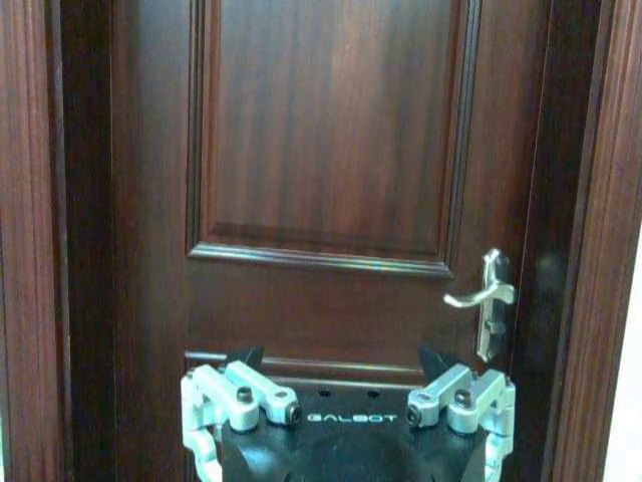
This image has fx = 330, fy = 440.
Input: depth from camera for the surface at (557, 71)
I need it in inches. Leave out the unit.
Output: 18.8
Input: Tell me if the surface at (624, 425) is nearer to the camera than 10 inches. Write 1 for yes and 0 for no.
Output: 0
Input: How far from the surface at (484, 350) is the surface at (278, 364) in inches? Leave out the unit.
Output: 13.5
